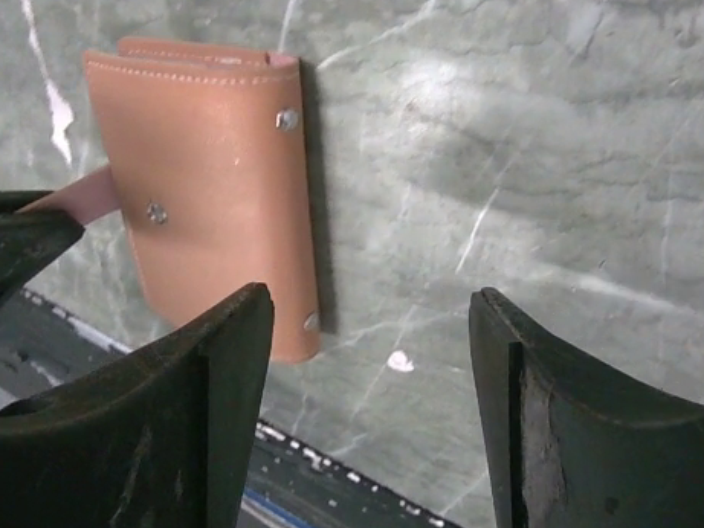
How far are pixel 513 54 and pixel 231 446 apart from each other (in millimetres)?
105

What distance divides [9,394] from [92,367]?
0.521ft

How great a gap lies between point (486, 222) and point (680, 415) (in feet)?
0.35

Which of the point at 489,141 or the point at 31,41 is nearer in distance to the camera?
the point at 489,141

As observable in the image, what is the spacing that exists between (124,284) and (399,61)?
19.9 centimetres

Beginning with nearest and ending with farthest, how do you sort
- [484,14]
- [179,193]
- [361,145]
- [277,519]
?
1. [484,14]
2. [361,145]
3. [179,193]
4. [277,519]

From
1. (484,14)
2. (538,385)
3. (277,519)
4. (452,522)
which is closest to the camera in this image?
(538,385)

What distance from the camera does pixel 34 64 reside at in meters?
0.25

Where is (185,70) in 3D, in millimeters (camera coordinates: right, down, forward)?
(-47, -55, 171)

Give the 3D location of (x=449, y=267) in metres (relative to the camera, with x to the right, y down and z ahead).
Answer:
(0.029, 0.001, 0.178)

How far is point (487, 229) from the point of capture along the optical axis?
0.16 meters

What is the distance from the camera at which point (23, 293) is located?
0.38 m

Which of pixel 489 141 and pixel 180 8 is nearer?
pixel 489 141

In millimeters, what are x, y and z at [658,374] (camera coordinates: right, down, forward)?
(81, 29, 155)

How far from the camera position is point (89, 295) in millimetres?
326

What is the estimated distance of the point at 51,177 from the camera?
28.7 centimetres

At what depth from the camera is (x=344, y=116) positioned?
0.567ft

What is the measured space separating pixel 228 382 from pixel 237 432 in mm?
13

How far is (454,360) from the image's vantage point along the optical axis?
0.644 ft

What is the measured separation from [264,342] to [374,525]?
0.16 meters

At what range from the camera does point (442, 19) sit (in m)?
0.14

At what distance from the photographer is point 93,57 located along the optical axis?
0.630ft

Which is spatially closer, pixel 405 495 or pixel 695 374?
pixel 695 374
